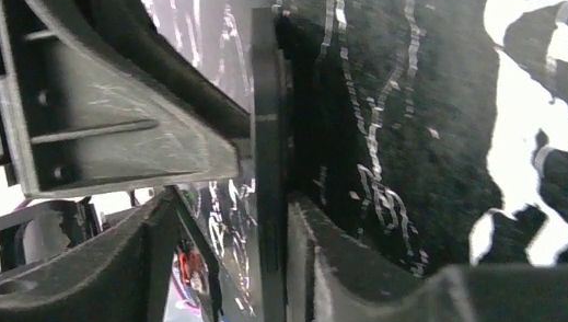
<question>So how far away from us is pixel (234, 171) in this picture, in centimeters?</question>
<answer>Close to 16.3 cm.</answer>
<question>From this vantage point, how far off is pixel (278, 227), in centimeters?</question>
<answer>It's roughly 13.6 cm from the lens.</answer>
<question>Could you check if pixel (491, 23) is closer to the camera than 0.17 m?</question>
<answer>yep</answer>
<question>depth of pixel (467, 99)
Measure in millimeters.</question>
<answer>About 102 mm.</answer>
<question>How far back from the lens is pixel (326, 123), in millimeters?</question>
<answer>155 mm, roughly.</answer>
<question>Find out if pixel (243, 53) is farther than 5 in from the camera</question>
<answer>yep</answer>
